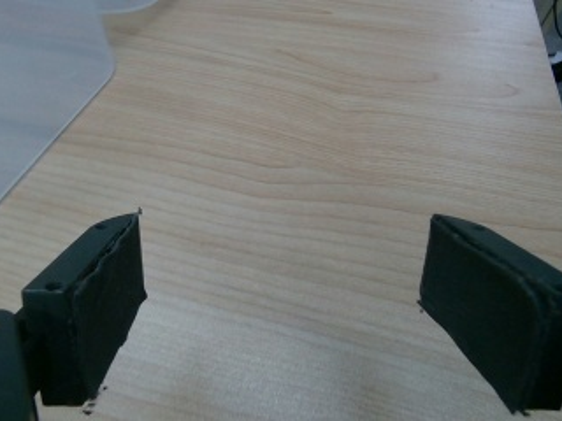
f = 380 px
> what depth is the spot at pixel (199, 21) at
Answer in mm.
approx. 263 mm
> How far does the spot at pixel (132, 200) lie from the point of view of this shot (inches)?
approx. 6.5 in
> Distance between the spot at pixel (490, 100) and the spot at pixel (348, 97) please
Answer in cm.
approx. 7.7 cm
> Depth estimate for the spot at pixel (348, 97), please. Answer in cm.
approx. 21.6 cm
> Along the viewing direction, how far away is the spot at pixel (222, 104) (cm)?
approx. 20.9 cm
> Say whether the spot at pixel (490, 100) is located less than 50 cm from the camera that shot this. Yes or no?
yes
